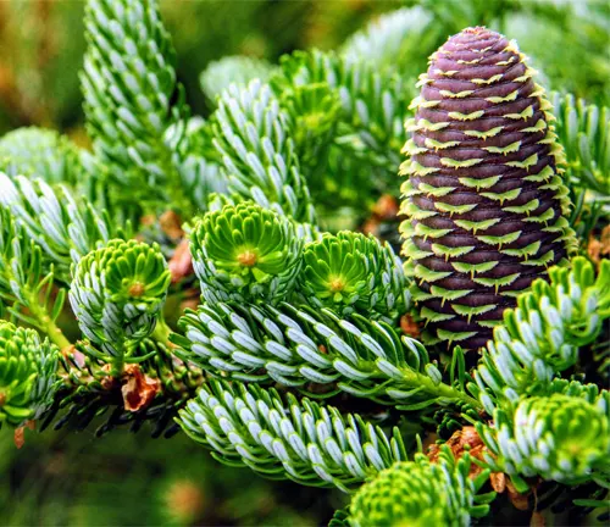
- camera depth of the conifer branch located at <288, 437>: 212 mm
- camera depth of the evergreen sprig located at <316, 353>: 217 mm
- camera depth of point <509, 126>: 225 mm
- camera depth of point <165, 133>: 286 mm
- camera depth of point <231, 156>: 263 mm
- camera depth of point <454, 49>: 229 mm
